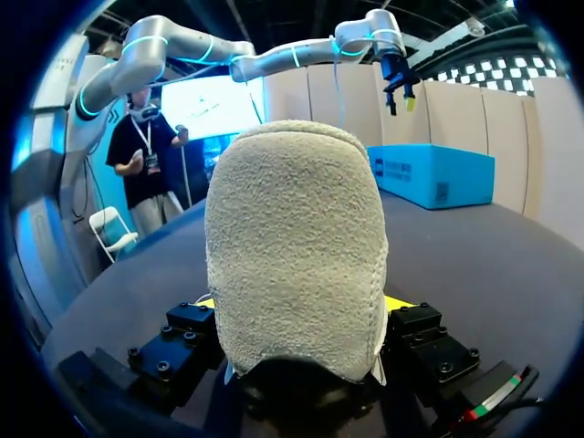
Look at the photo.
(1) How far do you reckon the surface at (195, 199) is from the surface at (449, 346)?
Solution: I get 212.5 centimeters.
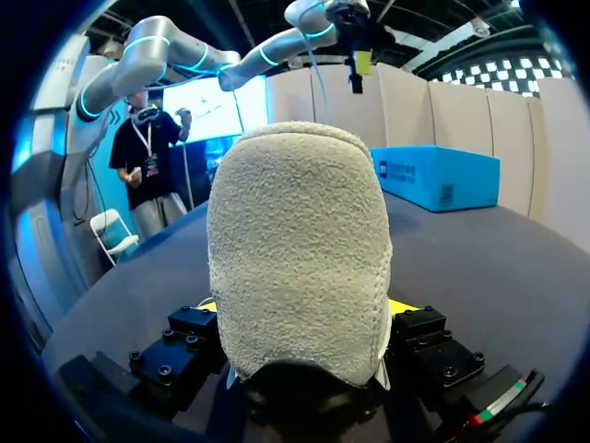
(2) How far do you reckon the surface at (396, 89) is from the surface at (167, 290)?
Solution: I get 220.0 centimeters.
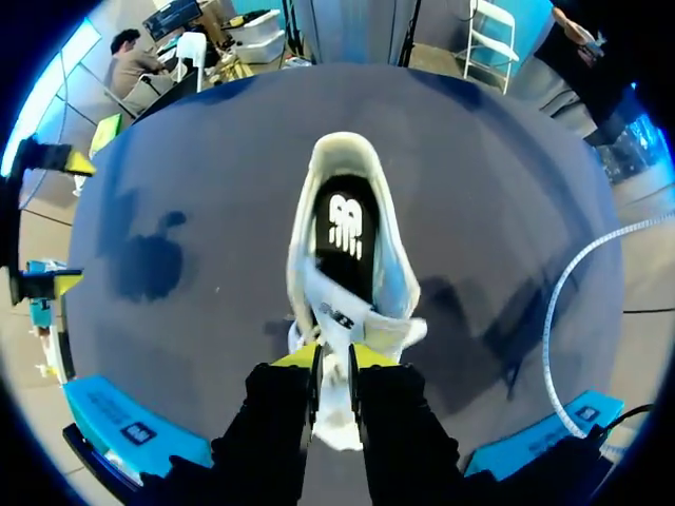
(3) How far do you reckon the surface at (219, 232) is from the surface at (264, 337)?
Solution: I get 14.3 centimeters.
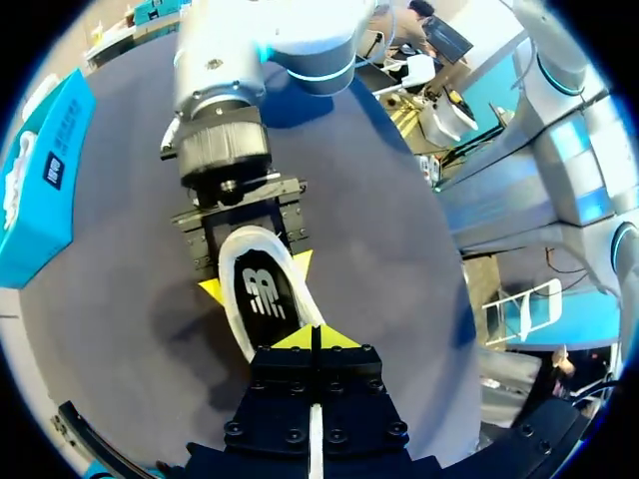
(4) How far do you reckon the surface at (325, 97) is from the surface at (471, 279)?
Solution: I get 179.5 centimeters.
